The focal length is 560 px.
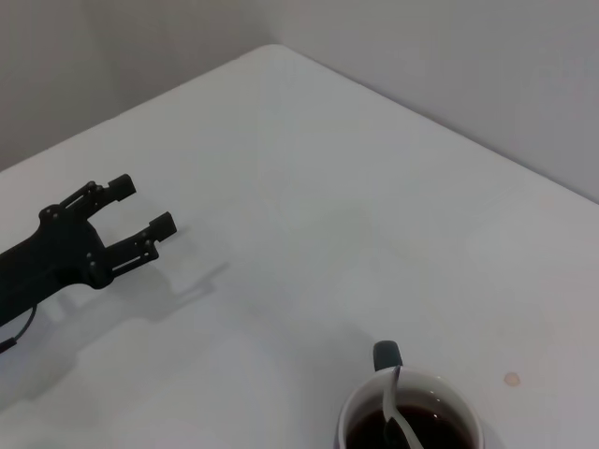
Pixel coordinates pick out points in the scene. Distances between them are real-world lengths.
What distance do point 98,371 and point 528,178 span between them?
432mm

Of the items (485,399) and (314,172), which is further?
(314,172)

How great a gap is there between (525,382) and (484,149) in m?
0.27

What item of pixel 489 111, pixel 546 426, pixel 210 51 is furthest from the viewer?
pixel 210 51

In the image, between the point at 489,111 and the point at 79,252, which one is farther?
the point at 489,111

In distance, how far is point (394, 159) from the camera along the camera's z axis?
60.4 centimetres

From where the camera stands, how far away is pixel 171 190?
60.4 centimetres

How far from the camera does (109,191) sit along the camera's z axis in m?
0.45

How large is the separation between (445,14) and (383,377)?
0.34 metres

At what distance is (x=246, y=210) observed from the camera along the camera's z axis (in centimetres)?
57.2

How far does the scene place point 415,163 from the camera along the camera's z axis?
59.8 centimetres

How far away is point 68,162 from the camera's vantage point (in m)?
0.66

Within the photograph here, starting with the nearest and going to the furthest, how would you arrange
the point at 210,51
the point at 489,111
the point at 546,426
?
the point at 546,426 → the point at 489,111 → the point at 210,51

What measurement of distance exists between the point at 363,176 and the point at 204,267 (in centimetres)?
19.1

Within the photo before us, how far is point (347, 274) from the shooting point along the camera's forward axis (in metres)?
0.50

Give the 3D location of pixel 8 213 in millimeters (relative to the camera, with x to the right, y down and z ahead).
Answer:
(-313, -13, 604)

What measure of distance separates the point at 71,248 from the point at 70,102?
2.819 feet

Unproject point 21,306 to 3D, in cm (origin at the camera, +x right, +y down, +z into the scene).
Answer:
(-19.8, 5.6, 39.9)

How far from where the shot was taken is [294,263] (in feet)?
1.70

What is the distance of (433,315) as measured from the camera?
0.46m

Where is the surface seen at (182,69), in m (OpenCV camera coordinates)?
(-0.226, -0.285, 1.039)

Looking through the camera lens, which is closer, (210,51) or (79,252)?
(79,252)

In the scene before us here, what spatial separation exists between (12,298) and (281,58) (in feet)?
1.64
